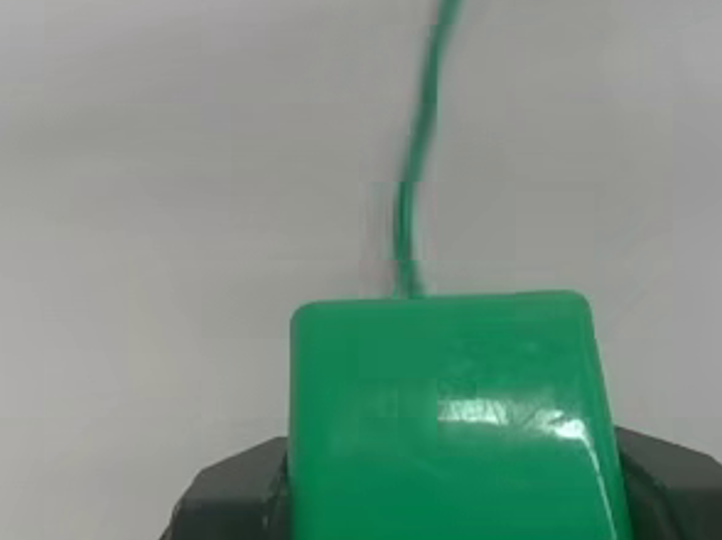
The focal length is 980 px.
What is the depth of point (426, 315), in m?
0.09
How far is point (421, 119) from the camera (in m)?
0.14
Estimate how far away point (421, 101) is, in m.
0.14
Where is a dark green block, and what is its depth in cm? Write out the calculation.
Location: (458, 489)
Opposite edges: (295, 505), (624, 491)
Size in the image = sqrt((624 - 295)^2 + (505 - 491)^2) = 329 px
Actual size ≈ 2.6 cm
Distance = focal length * actual size / size in the image = 980 * 2.6 / 329 = 7.7 cm
